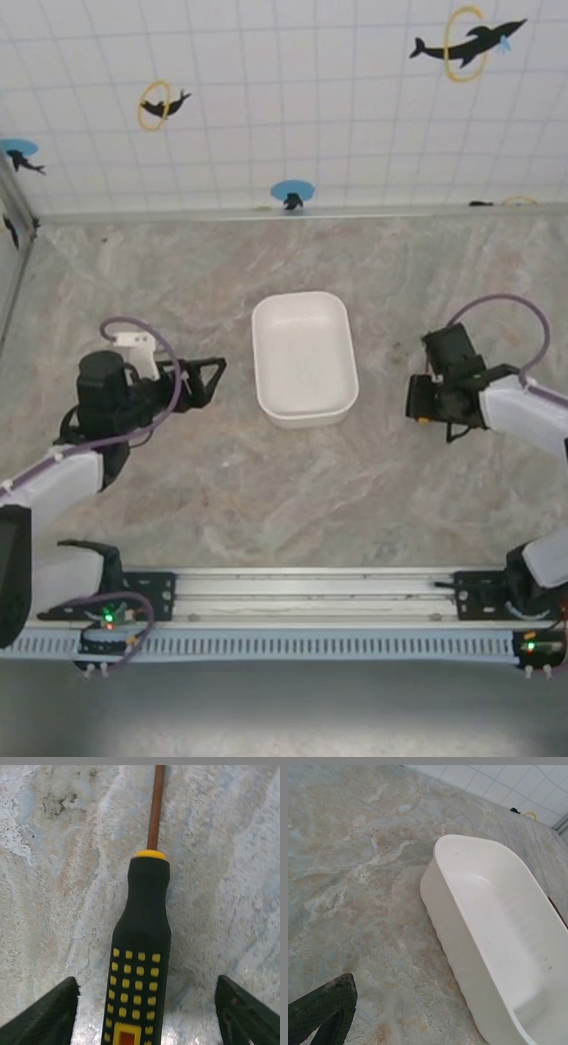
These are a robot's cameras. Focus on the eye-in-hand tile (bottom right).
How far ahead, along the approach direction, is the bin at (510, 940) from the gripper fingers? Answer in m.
0.195 meters.
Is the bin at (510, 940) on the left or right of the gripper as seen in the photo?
Right.
